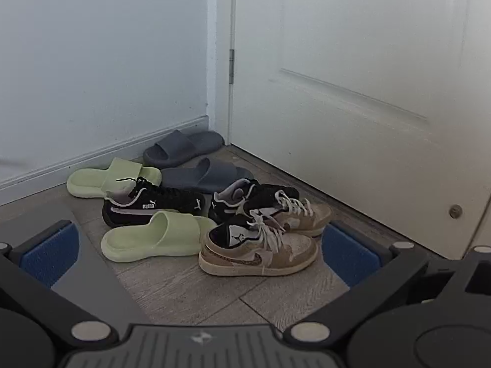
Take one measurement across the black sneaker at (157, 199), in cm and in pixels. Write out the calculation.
Physical size ≈ 24.8 cm
Endpoints: (103, 204), (203, 195)
Apparent size = √((203 − 103)² + (204 − 195)²) = 100 px
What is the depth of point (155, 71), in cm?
106.7
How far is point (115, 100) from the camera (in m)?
1.014
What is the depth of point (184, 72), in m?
1.138
